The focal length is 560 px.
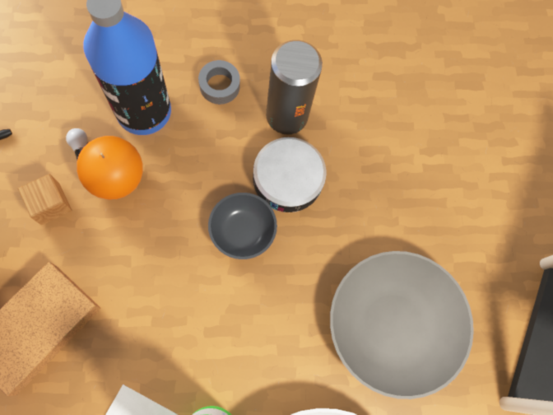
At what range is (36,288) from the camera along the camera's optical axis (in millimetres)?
601

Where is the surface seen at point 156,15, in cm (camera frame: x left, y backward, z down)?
(15.6, -73.4, -25.1)

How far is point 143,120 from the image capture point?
0.649m

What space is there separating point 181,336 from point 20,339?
0.546 ft

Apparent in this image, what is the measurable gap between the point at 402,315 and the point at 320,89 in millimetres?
299

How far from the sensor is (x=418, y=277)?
0.642m

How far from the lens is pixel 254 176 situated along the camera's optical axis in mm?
648

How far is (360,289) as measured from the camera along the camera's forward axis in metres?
0.638

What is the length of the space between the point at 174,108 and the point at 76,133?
0.120m

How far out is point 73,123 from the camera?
27.00 inches

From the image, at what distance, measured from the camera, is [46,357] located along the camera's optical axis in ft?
1.932

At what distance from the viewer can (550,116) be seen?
2.393 ft

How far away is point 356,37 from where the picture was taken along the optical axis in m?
0.744

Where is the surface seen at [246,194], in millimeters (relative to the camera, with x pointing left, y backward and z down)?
(35, -648, -15)

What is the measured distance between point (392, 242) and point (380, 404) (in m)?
0.184

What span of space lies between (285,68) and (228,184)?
0.167 m

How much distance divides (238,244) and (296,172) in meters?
0.107

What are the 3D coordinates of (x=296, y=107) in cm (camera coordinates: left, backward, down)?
(-2.2, -62.3, -11.1)
